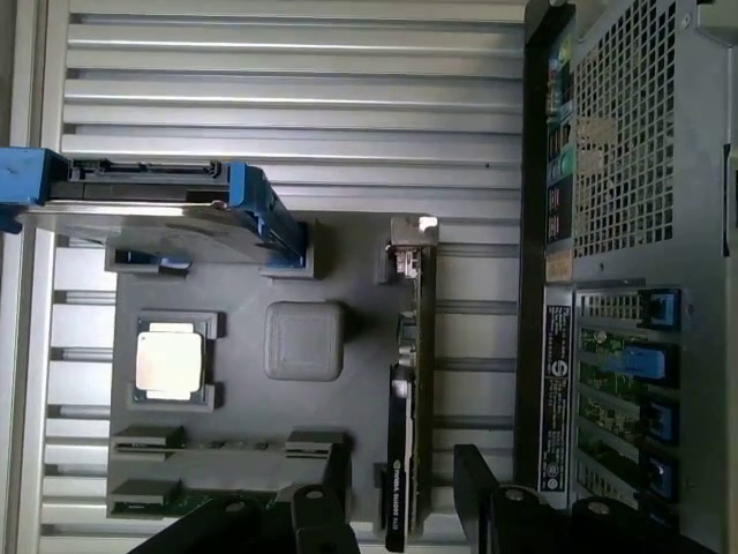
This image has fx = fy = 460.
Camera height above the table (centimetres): 32
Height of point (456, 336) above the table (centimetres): 0
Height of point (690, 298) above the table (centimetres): 16
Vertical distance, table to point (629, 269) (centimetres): 12
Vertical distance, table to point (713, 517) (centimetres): 17
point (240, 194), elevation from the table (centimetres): 17
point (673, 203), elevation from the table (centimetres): 15
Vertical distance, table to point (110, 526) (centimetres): 0
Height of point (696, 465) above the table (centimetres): 16
